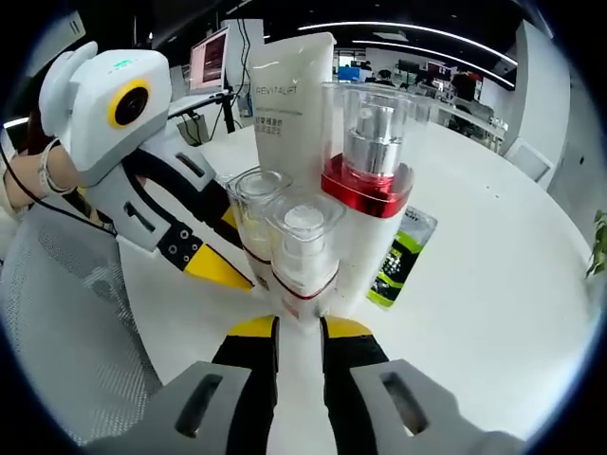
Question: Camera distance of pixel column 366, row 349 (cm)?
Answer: Around 6.8 centimetres.

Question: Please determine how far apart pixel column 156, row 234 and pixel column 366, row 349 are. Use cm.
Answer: Around 12.6 centimetres.

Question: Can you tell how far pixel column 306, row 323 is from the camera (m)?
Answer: Around 0.124 metres.

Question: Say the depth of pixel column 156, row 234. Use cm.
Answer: Around 9.8 centimetres.

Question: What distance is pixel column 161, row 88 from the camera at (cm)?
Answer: Around 7.6 centimetres.

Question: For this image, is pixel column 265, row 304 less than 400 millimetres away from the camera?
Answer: Yes.

